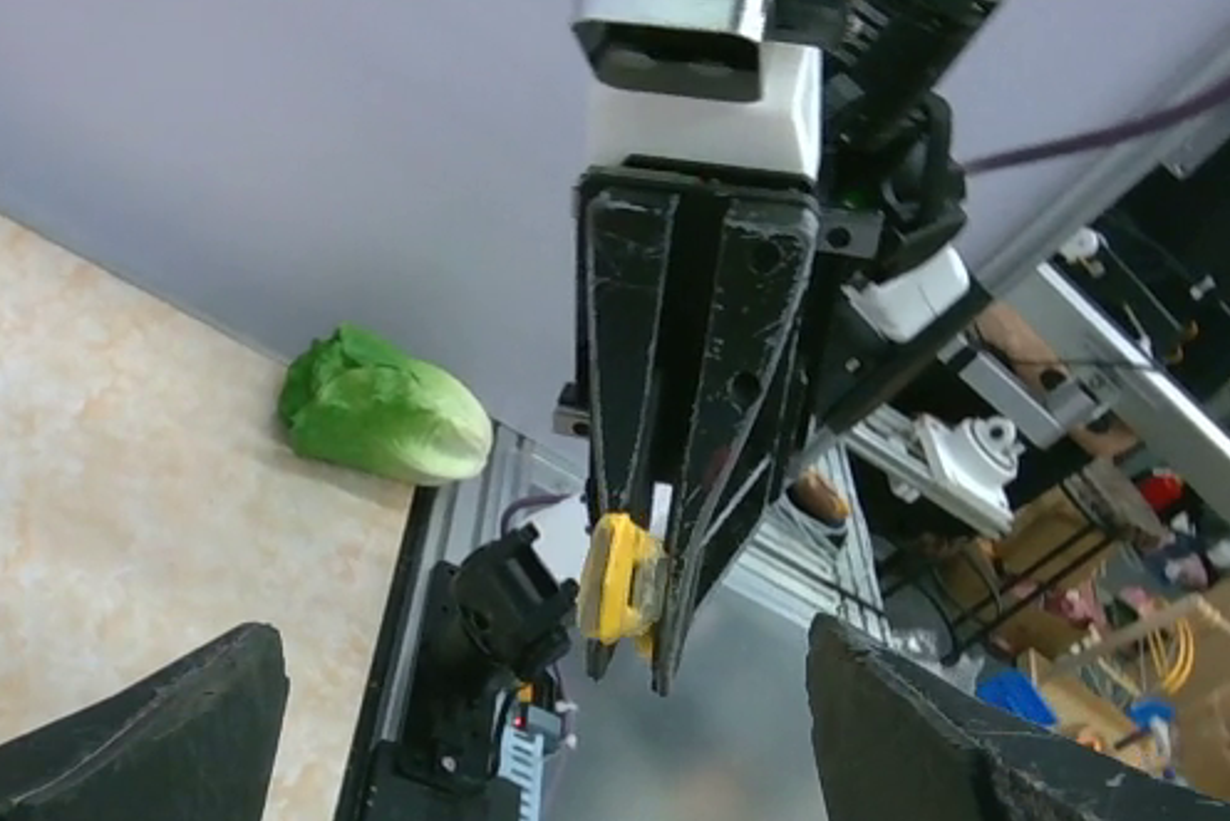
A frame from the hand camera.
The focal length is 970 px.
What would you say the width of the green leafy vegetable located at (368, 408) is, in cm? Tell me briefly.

About 10.2 centimeters across.

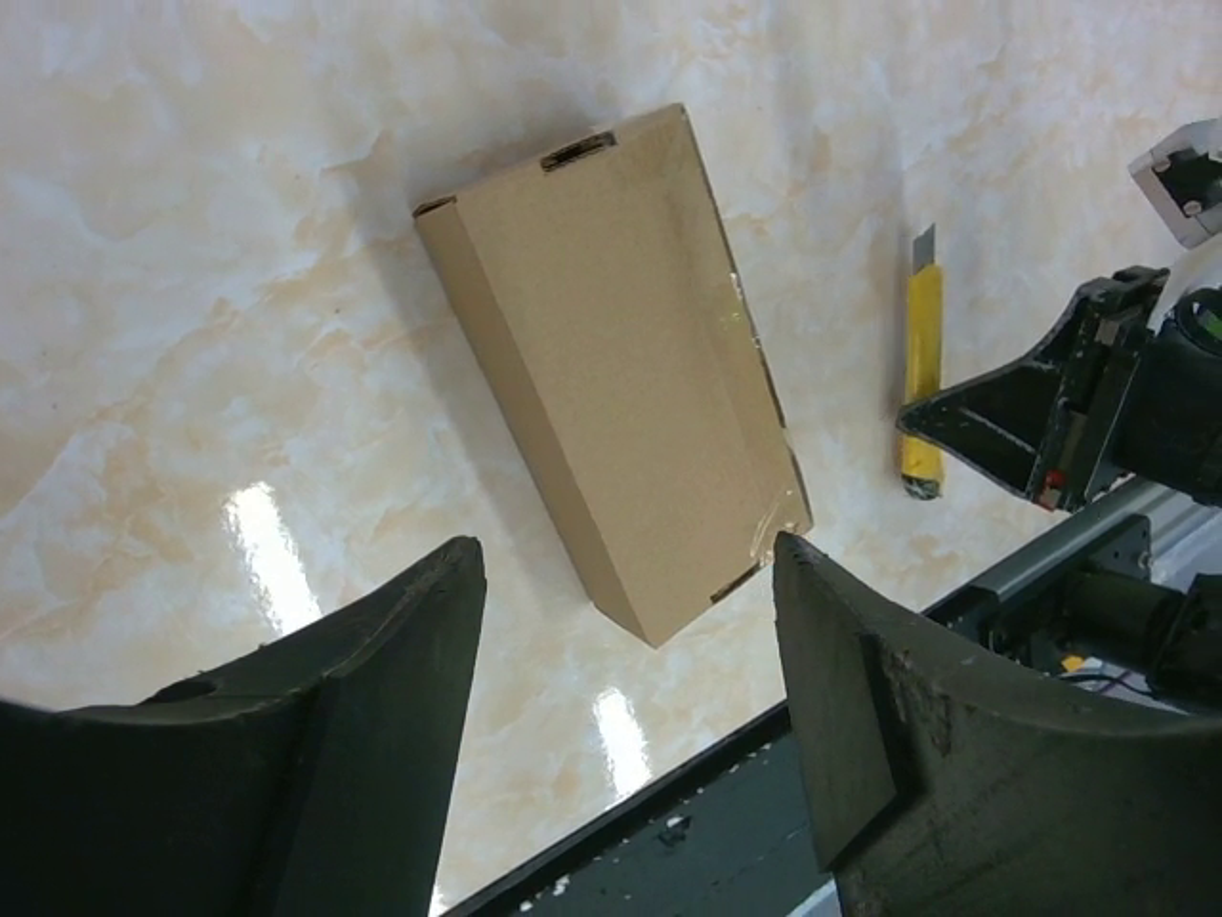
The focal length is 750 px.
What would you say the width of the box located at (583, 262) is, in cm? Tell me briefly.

About 10.0 centimeters across.

